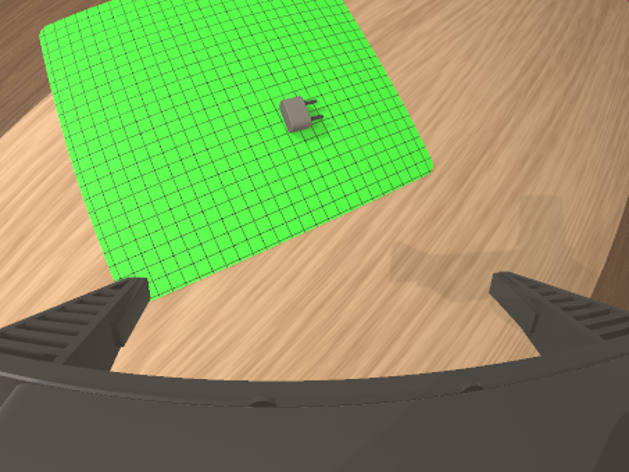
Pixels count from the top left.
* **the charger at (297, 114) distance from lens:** 39.7 cm.
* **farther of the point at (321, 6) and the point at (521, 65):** The point at (521, 65).
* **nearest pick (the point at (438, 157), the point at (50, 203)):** The point at (50, 203).
